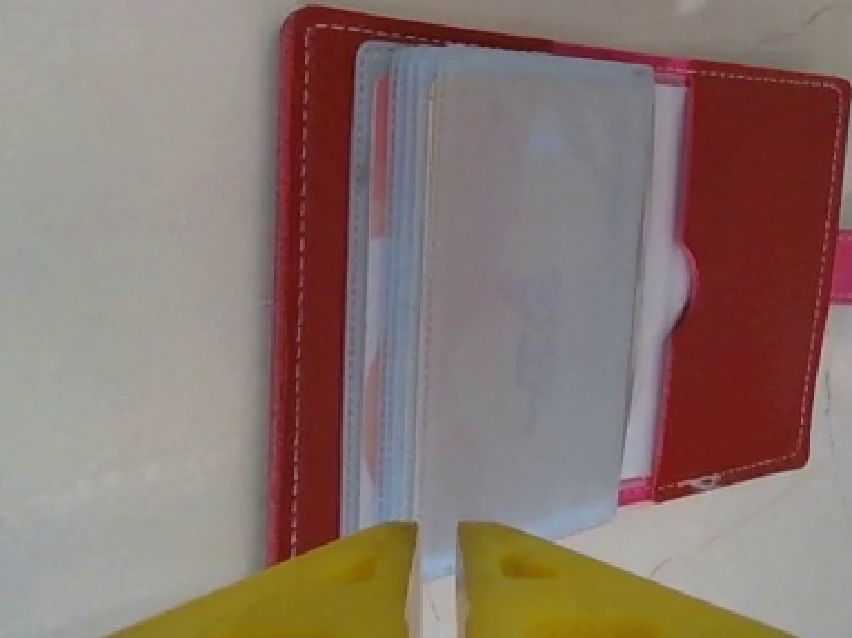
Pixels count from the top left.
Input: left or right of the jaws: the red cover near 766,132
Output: right
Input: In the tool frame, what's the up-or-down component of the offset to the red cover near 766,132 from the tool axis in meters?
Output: up by 0.005m
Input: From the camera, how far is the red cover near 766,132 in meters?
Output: 0.209m
